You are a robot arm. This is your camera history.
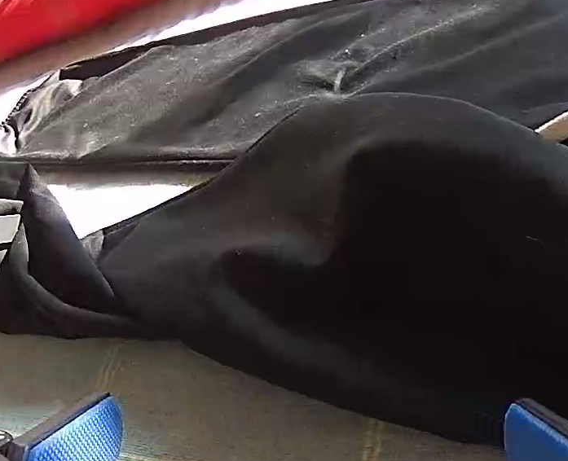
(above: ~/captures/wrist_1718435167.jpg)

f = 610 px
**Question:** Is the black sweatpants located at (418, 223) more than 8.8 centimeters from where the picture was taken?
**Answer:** yes

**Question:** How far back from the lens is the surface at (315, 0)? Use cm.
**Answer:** 55.3 centimeters

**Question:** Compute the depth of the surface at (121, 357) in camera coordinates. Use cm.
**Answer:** 32.2 centimeters

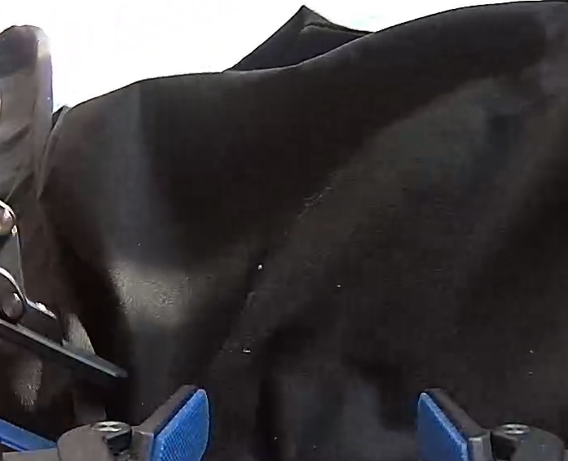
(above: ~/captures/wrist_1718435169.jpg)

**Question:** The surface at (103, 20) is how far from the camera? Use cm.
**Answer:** 47.3 centimeters

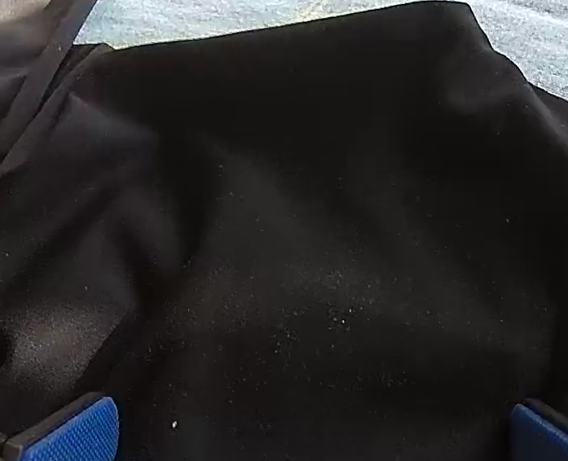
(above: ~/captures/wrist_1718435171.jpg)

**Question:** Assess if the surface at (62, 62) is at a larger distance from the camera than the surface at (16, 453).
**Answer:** yes

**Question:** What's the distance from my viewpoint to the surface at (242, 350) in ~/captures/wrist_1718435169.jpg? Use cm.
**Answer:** 18.6 centimeters

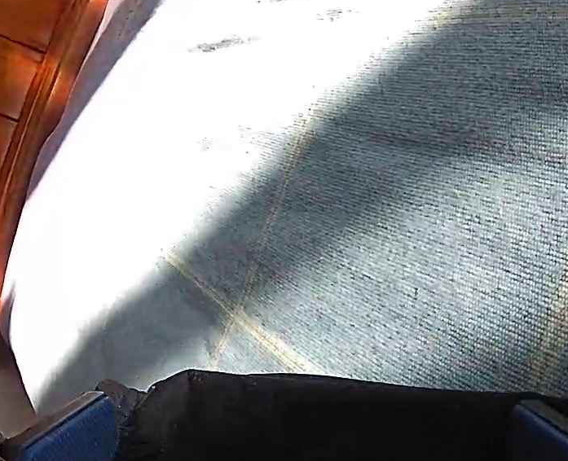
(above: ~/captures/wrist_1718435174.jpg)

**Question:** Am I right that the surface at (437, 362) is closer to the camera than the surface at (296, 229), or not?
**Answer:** yes

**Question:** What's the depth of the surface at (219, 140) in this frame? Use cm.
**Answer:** 36.1 centimeters

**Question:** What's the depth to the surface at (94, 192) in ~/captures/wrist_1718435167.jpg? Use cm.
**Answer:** 46.4 centimeters

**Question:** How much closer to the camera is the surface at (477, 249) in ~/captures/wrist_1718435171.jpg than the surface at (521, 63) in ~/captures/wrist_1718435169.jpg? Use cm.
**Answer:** 6.6 centimeters

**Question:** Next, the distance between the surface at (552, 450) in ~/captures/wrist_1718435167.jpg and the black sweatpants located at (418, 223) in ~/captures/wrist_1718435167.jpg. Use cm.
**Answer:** 11.4 centimeters

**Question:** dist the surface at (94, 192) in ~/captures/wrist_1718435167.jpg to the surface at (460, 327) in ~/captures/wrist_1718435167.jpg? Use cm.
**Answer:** 33.3 centimeters

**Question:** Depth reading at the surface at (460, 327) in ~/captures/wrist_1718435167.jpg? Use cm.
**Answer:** 21.9 centimeters

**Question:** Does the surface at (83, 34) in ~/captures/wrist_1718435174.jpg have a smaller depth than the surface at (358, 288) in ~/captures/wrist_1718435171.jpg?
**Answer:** no

